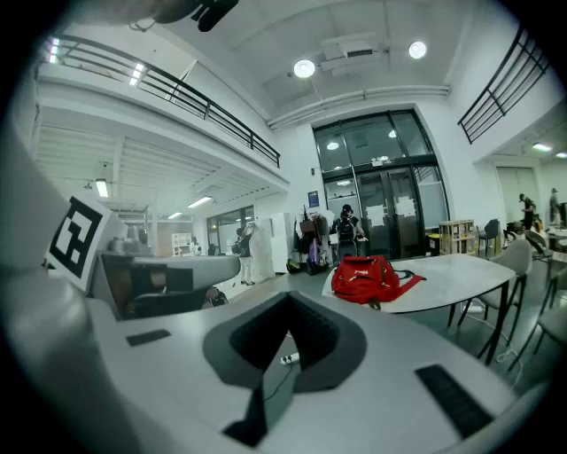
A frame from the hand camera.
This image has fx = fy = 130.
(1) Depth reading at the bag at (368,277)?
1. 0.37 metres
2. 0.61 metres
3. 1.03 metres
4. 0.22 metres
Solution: 2.
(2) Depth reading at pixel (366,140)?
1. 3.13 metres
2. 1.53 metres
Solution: 1.
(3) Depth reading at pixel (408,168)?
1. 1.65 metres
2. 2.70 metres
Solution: 2.
